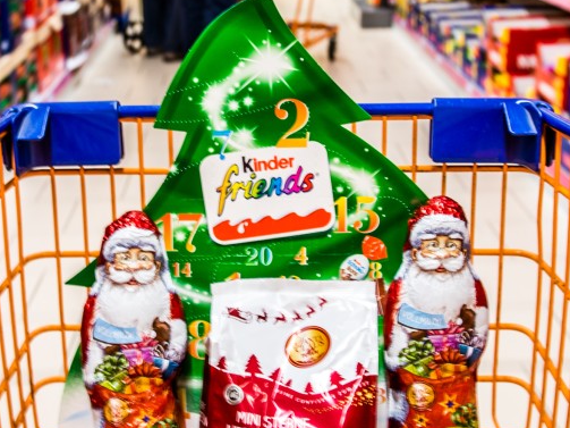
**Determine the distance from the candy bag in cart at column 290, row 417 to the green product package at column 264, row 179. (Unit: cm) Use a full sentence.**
From the candy bag in cart at column 290, row 417 to the green product package at column 264, row 179 it is 20.5 cm.

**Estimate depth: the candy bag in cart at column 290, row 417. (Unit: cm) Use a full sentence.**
The estimated depth of the candy bag in cart at column 290, row 417 from the camera is 91.5 cm.

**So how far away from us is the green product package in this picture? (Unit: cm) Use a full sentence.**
From where the picture was taken, the green product package is about 95.7 cm away.

